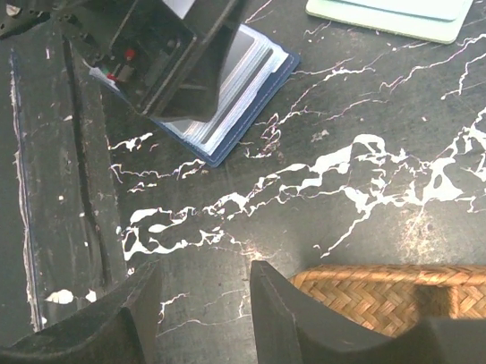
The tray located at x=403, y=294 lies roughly 16.7 centimetres from the fingertips.
